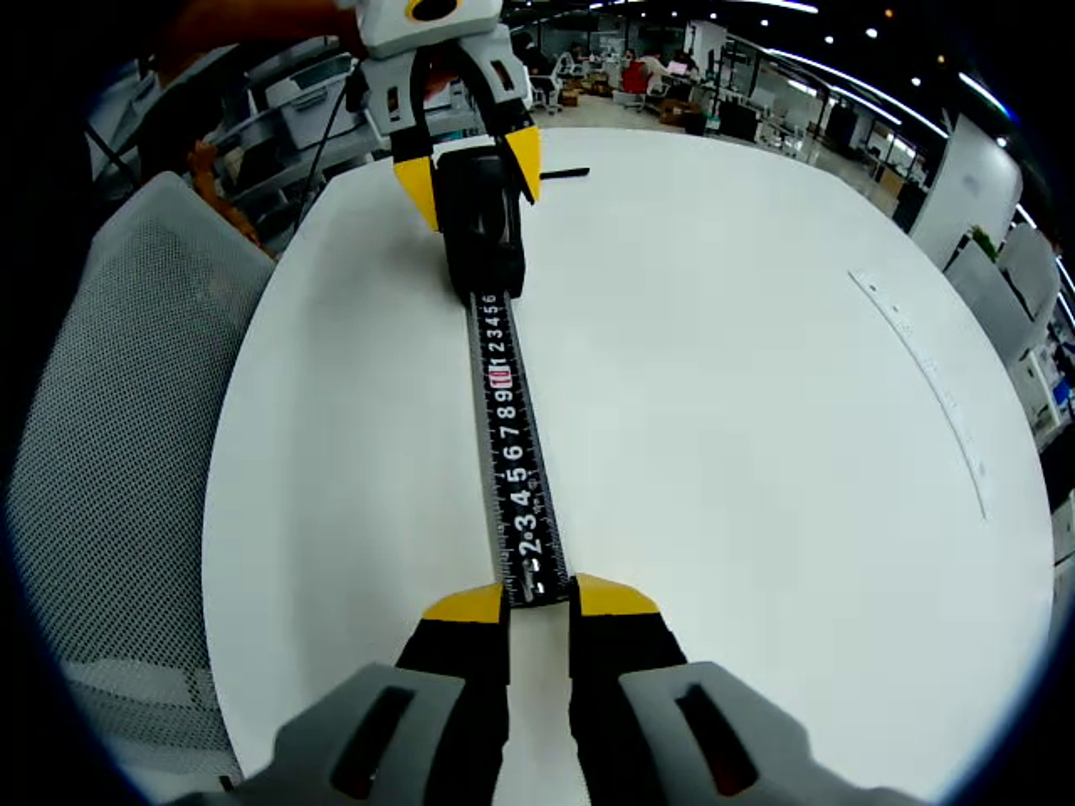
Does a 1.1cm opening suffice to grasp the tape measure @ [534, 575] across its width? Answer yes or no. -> no
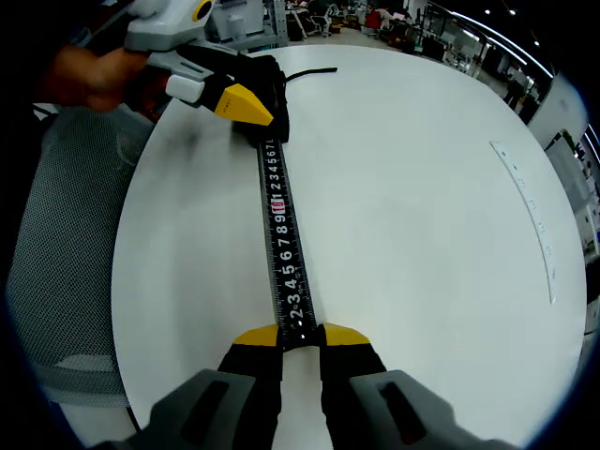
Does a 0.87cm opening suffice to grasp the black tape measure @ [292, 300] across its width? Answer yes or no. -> no
